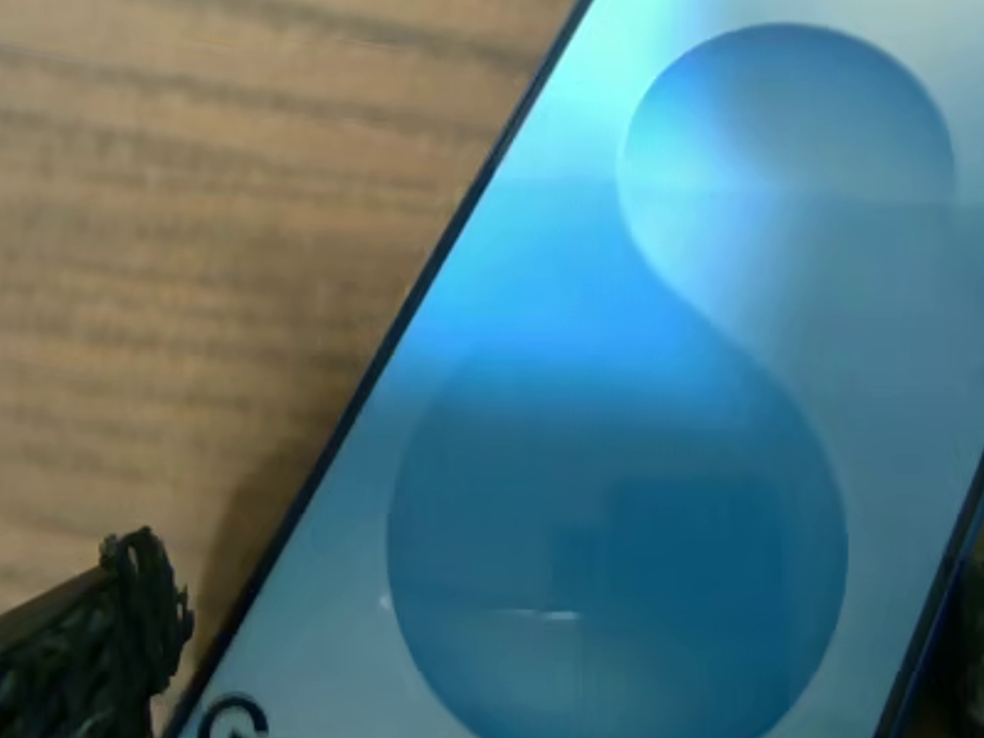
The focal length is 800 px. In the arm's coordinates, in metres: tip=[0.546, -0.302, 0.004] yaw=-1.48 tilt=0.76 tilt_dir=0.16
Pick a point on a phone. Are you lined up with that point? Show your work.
Phone: pixel (610, 563)
Spot straight below the gripper: (550, 610)
Error right in the picture ≈ 0.008 m
Error up in the picture ≈ 0.005 m
Picture right, in the arm's axes = (cos(yaw), sin(yaw)) = (cos(-1.48), sin(-1.48)) = (0.091, -0.996)
Picture up, in the arm's axes = (-sin(yaw), cos(yaw)) = (0.996, 0.091)
Move = error right × picture right + error up × picture up = 0.008 × (0.091, -0.996) + 0.005 × (0.996, 0.091) = (0.006, -0.008) m
Target = tip + move = (0.546, -0.302) + (0.006, -0.008) = (0.552, -0.310) m
Length of the move = √(0.006² + (-0.008)²) = 0.010 m
Lined up (within 0.02 m)? 0.010 < 0.02, so yes
